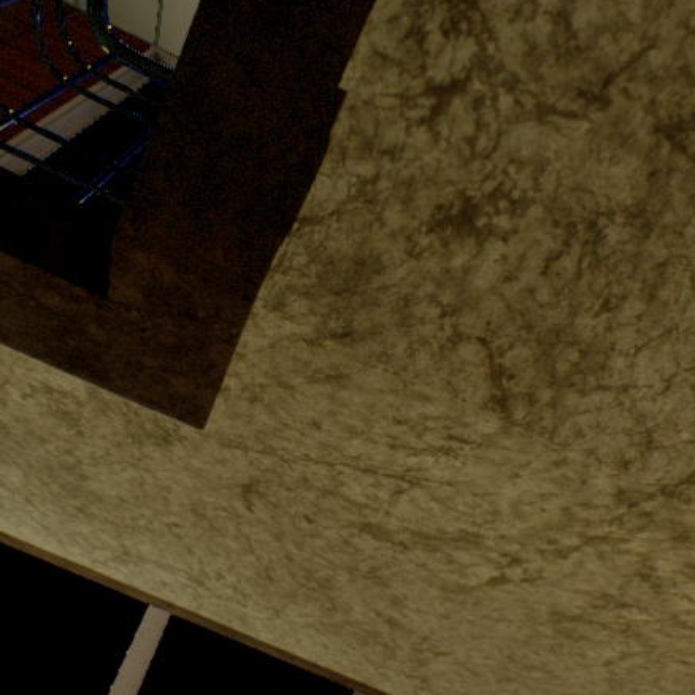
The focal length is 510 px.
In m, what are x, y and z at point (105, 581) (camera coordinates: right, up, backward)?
(-1.19, -1.15, -2.46)

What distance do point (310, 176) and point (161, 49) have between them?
6.24 metres

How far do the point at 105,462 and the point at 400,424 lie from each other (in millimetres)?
943

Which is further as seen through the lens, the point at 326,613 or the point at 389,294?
the point at 326,613

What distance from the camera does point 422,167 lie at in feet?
2.57

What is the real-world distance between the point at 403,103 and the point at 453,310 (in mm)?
330

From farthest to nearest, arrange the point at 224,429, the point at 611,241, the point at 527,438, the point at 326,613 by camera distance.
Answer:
the point at 326,613, the point at 224,429, the point at 527,438, the point at 611,241

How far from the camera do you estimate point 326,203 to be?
79 cm

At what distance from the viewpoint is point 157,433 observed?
124cm

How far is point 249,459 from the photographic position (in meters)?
1.22

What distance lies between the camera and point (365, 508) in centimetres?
126

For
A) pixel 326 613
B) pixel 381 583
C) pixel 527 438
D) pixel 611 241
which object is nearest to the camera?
pixel 611 241

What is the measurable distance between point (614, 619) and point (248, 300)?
4.10 ft

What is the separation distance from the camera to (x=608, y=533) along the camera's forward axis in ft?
3.59

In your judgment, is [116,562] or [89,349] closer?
[89,349]

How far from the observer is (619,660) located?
5.13 ft

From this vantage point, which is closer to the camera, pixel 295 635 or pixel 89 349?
pixel 89 349

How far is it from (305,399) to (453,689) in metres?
1.89

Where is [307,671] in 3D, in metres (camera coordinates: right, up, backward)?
(-0.23, -1.77, -2.85)

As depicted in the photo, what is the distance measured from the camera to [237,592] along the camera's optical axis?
2.03m

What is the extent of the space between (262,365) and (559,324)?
1.70ft

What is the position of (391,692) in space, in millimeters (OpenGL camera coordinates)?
(199, -1664, -2567)

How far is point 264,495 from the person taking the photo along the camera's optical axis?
1.35 meters
